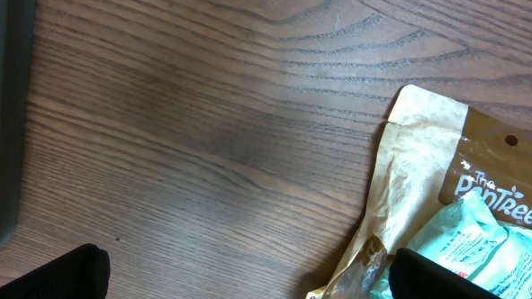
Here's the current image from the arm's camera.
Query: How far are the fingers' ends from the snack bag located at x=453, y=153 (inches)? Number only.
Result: 6.7
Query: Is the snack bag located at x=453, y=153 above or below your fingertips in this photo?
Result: above
